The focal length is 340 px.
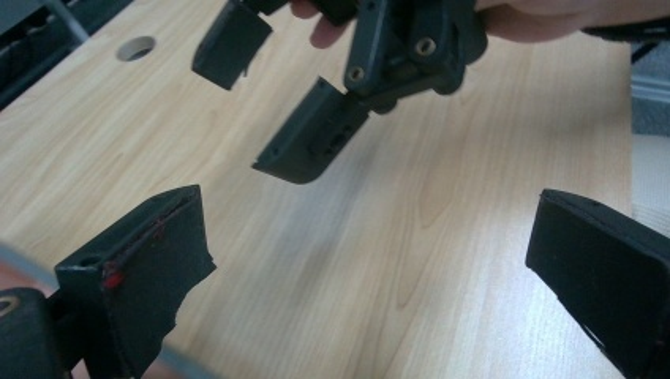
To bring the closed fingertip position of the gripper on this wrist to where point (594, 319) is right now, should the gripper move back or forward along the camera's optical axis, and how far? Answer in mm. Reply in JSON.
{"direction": "back", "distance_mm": 39}

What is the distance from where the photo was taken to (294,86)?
0.340 meters

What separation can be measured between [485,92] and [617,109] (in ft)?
0.330

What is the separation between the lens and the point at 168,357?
0.208 meters

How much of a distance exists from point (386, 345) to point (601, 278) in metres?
0.153

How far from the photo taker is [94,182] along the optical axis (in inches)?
12.03

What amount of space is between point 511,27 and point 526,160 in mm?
124

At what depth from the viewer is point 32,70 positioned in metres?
1.570

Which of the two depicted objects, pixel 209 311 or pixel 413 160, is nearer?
pixel 209 311

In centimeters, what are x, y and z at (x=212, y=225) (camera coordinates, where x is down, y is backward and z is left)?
(2.8, -26.5, 9.3)

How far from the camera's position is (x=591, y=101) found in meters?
0.282

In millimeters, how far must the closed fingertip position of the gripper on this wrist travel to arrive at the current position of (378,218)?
139

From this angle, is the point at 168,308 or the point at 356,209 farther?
the point at 356,209

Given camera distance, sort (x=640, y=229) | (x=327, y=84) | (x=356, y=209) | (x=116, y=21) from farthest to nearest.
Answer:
(x=116, y=21)
(x=356, y=209)
(x=327, y=84)
(x=640, y=229)

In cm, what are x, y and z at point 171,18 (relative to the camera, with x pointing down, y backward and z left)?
(-22.5, -44.6, 21.3)

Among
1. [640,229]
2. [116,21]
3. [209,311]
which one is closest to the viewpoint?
[640,229]

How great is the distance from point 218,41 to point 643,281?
17.8 cm

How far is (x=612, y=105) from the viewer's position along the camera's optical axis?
0.910ft

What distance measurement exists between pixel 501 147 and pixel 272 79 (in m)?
0.225

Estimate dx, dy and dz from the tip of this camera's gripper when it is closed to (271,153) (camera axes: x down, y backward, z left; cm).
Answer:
(-1.9, -0.5, 3.2)

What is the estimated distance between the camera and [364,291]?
0.727 feet

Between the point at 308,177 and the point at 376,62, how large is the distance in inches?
1.81

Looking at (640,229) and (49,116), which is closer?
(640,229)

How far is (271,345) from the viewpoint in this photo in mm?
211

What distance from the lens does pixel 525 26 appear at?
0.541 ft

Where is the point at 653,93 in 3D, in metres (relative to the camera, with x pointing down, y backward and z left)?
(-0.300, -1.069, -1.007)

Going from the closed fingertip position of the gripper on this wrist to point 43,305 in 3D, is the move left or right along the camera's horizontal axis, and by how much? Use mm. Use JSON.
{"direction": "left", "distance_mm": 58}
